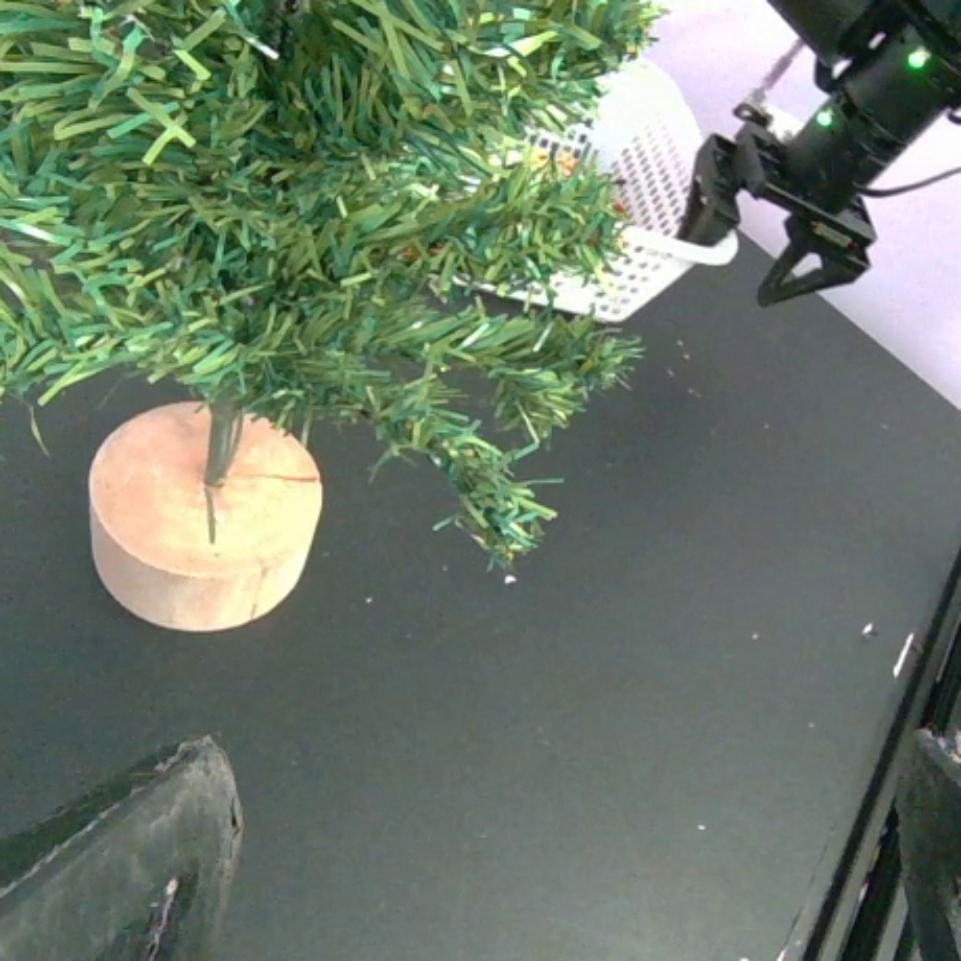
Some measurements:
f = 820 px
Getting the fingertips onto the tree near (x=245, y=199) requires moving 9 cm left, 5 cm up and 15 cm forward.
